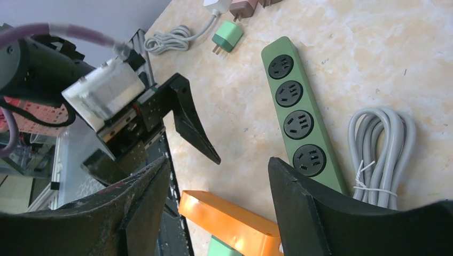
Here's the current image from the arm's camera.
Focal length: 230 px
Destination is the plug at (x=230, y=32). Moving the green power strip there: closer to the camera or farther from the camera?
farther
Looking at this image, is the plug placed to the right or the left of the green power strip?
left
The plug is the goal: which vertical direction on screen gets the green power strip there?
up
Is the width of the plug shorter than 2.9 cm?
no
